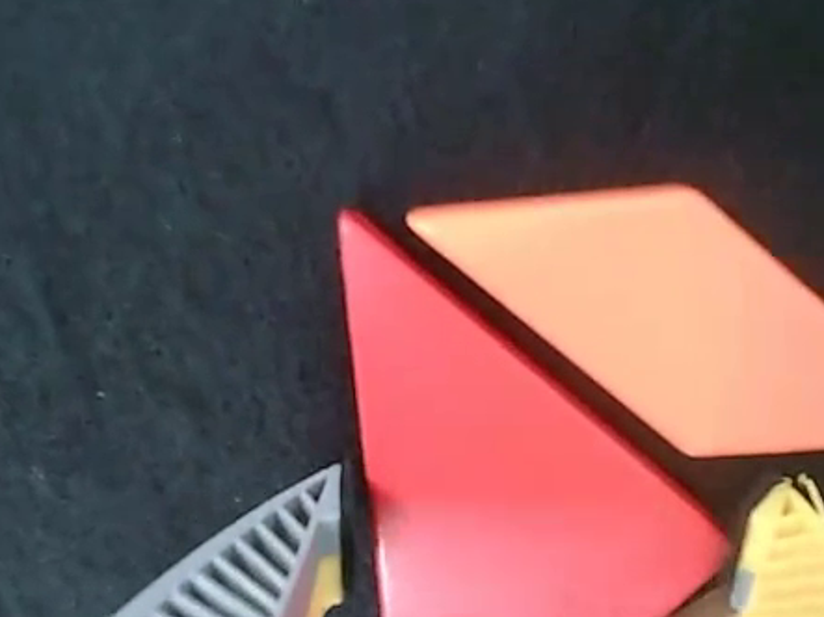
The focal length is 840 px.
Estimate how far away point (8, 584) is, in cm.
12.5
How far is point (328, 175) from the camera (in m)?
0.105
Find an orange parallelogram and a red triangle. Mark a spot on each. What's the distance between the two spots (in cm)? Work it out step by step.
Orange parallelogram: at (674, 320), depth ≈ 10.3 cm
Red triangle: at (506, 545), depth ≈ 11.0 cm
Offset in the image plane ≈ 3.5 cm
Depth offset = 11.0 - 10.3 = 0.7 cm
Total distance = √(offset in the image plane² + depth offset²) = √(3.5² + 0.7²) = 3.6 cm
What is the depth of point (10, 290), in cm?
11.2
